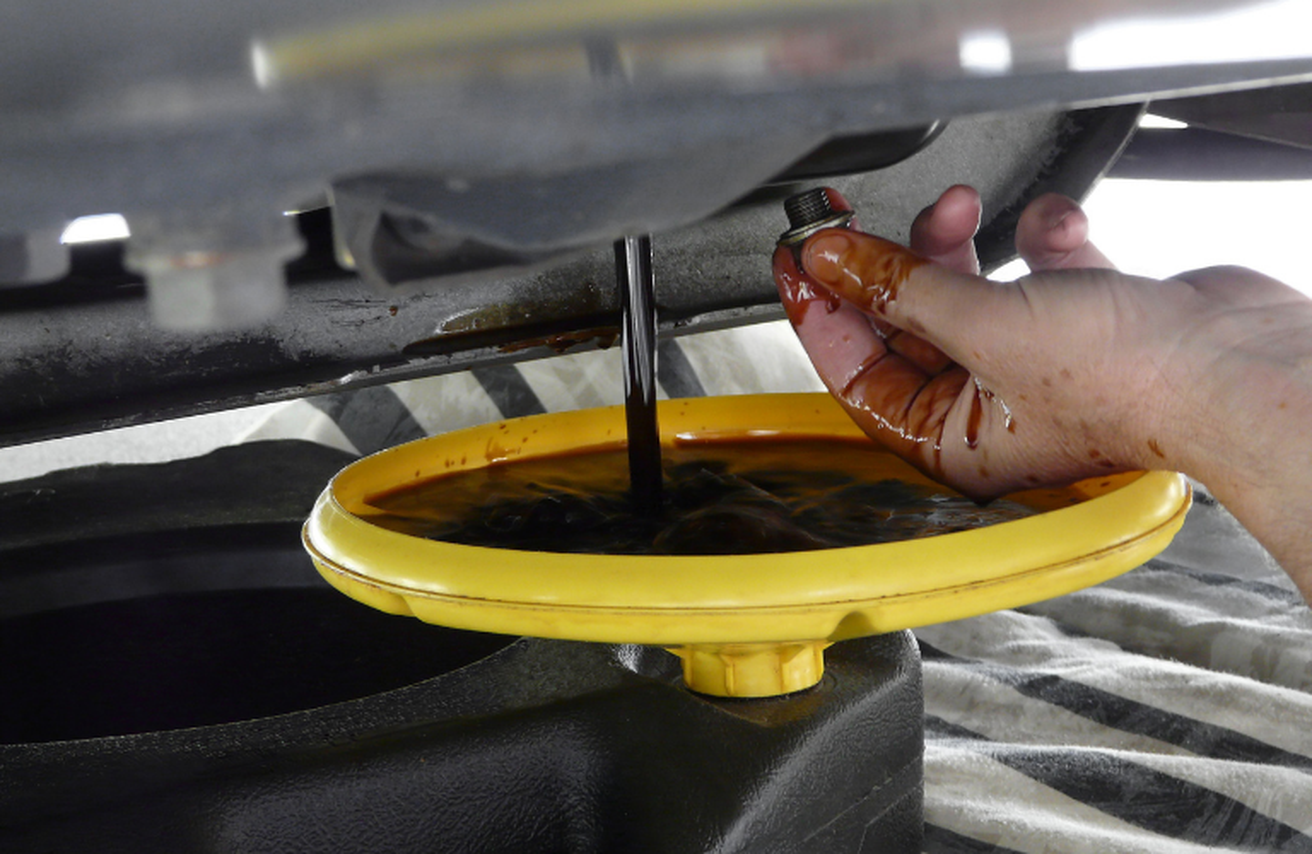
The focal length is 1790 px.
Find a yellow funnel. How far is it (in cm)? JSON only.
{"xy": [726, 593], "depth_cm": 53.6}
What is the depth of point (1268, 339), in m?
0.588
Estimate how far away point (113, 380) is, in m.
0.778
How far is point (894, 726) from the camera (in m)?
0.686
